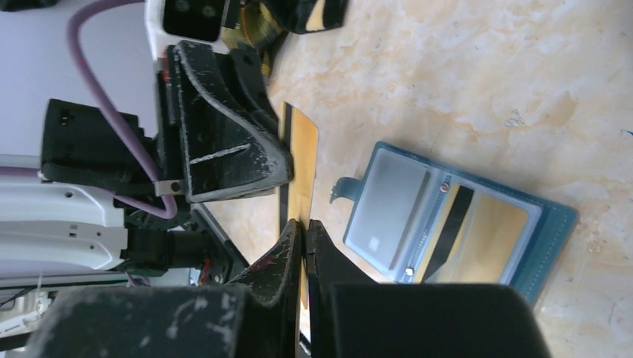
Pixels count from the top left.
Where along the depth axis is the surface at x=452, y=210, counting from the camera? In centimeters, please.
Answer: The camera is 22.5 centimeters from the surface at x=452, y=210.
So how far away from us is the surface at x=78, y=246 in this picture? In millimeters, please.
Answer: Its depth is about 403 millimeters.
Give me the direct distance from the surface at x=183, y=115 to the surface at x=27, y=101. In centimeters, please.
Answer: They're about 61.5 centimeters apart.
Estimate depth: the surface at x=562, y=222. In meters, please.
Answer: About 0.180 meters from the camera.
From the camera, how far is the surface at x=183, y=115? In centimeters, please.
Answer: The surface at x=183, y=115 sits about 19.2 centimeters away.
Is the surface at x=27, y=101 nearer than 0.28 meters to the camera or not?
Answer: No.
